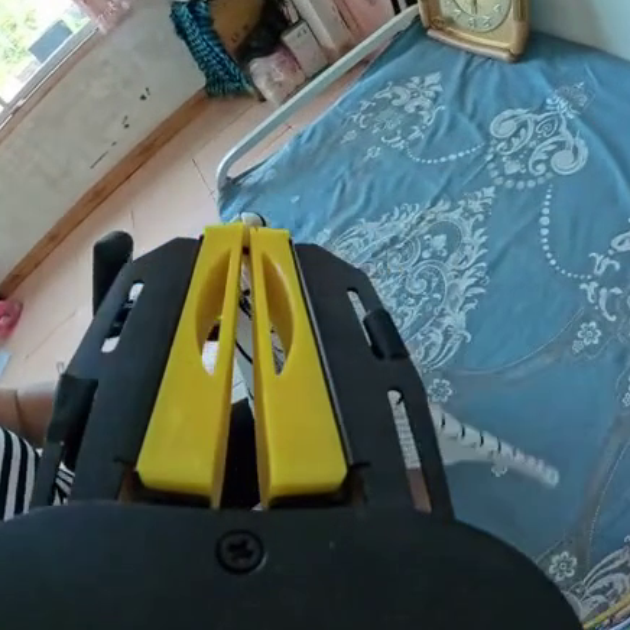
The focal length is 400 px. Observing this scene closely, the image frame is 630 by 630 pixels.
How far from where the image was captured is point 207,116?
11.137ft

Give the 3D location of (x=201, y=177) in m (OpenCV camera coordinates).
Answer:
(-0.886, -1.084, 2.969)

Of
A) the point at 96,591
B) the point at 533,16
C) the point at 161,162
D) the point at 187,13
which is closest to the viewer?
the point at 96,591

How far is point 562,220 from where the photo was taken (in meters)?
0.798

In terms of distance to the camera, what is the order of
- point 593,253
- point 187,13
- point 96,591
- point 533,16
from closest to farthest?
point 96,591, point 593,253, point 533,16, point 187,13

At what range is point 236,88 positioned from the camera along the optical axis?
9.860 ft

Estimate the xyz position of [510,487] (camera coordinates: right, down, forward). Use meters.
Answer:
(0.347, 0.307, 0.653)

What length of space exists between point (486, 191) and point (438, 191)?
0.409 ft

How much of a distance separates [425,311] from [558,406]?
0.339 metres

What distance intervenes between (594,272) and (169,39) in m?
3.774

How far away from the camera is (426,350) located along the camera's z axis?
0.838m

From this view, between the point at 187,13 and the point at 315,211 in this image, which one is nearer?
the point at 315,211

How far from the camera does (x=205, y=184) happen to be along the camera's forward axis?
112.90 inches

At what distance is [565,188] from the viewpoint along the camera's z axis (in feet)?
2.689

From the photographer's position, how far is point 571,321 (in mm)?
715

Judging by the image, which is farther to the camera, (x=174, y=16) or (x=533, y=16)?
(x=174, y=16)

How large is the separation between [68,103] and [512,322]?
3964mm

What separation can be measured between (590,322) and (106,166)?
424.5cm

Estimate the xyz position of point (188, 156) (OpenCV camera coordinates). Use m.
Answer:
(-1.095, -1.379, 3.230)

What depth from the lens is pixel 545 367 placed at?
709mm

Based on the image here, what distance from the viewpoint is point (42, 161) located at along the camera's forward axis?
320.0cm

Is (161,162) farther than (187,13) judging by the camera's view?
Yes

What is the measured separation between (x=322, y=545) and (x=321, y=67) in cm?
323.8
